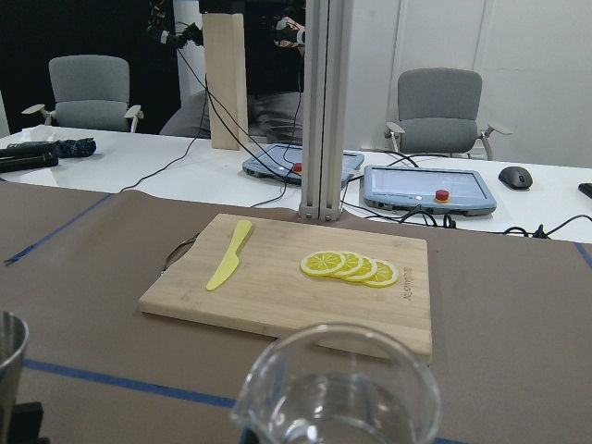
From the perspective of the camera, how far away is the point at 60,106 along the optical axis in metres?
2.458

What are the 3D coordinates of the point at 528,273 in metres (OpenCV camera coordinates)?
(0.318, 0.073, 0.587)

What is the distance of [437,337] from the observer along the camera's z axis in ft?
1.551

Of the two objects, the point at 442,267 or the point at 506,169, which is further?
the point at 506,169

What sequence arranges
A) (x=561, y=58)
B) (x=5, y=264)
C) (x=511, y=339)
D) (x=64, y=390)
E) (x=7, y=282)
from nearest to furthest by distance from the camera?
(x=64, y=390)
(x=511, y=339)
(x=7, y=282)
(x=5, y=264)
(x=561, y=58)

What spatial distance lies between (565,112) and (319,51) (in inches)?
89.87

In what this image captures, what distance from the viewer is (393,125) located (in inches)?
84.21

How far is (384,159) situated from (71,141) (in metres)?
0.928

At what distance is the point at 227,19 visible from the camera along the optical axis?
120.6 centimetres

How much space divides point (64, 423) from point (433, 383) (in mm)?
337

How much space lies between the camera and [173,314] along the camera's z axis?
489 mm

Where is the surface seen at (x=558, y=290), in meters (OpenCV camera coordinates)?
(0.338, 0.091, 0.552)

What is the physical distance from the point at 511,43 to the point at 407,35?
1.764 ft

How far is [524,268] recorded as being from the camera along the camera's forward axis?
59.6 cm

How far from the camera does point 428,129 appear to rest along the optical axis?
7.292 ft

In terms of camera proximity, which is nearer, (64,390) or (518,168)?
(64,390)

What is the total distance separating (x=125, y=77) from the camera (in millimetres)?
2455

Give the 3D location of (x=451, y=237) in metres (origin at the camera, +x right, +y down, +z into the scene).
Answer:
(0.243, 0.026, 0.672)

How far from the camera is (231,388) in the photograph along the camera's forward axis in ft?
1.336

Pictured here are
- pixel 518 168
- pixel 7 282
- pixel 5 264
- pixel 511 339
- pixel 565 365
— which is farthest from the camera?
pixel 518 168

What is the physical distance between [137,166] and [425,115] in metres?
1.580

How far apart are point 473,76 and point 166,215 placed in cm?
198.0

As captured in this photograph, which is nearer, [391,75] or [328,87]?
[328,87]
